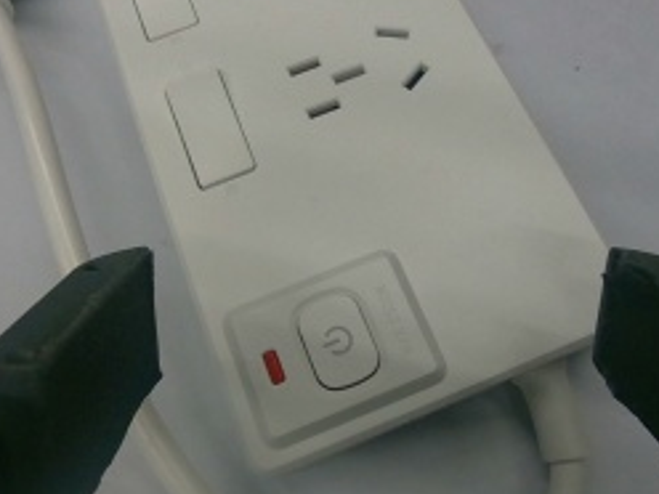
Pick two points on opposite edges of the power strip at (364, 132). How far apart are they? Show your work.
Actual size ≈ 8.3 cm
Edge pixels: (163, 204), (506, 82)
Size in pixels = √((506 - 163)² + (204 - 82)²) = 364 px
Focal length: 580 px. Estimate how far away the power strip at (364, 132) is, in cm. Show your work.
Distance from the camera = focal length · actual size / size in pixels = 580 · 8.3 / 364 = 13.2 cm
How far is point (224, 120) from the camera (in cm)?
13.4
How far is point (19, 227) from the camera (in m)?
0.155
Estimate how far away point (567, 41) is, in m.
0.165
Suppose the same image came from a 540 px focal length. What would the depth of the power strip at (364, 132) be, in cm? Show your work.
Distance from the camera = focal length · actual size / size in pixels = 540 · 8.3 / 364 = 12.3 cm
